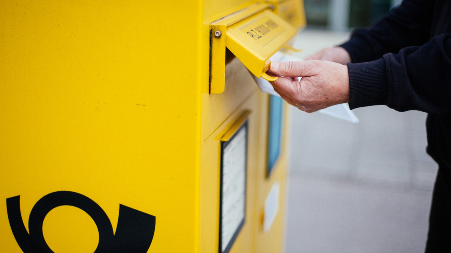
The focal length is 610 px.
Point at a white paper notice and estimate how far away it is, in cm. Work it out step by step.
Pixel: (233, 186)
Opposite edges: (223, 250), (242, 127)
Apparent size = √((242 − 223)² + (250 − 127)²) = 124 px
Physical size ≈ 26.3 cm
Distance from the camera = focal length × physical size / apparent size = 610 × 26.3 / 124 = 129.4 cm
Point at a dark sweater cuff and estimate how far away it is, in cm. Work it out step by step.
Pixel: (367, 83)
Opposite edges: (364, 106), (371, 61)
Apparent size = √((371 − 364)² + (106 − 61)²) = 46 px
Physical size ≈ 8.5 cm
Distance from the camera = focal length × physical size / apparent size = 610 × 8.5 / 46 = 112.7 cm
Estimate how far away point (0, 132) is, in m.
1.125
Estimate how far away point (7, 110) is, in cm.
111.1
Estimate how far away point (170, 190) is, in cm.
108.6
